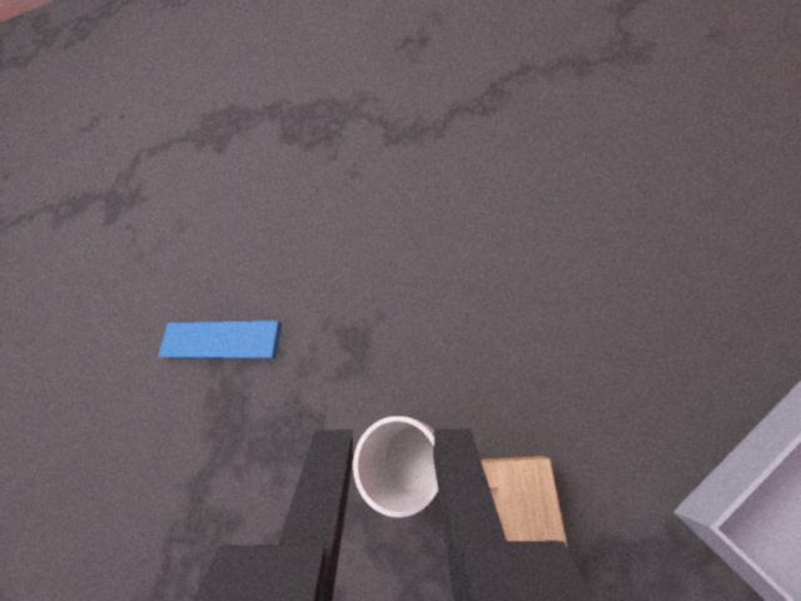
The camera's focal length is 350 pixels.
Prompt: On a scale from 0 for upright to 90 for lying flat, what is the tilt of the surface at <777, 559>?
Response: 90°

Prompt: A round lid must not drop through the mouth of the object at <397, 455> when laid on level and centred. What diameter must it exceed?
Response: 4 centimeters

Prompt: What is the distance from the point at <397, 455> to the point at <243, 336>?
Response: 13 centimeters

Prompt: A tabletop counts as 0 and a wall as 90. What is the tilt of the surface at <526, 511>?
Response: 0°

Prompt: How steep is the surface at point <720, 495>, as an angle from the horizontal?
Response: 90°

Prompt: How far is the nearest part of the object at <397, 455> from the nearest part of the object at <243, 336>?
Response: 9 centimeters

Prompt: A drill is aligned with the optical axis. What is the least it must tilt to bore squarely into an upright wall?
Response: 66°

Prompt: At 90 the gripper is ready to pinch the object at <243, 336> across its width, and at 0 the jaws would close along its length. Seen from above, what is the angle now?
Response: 3°

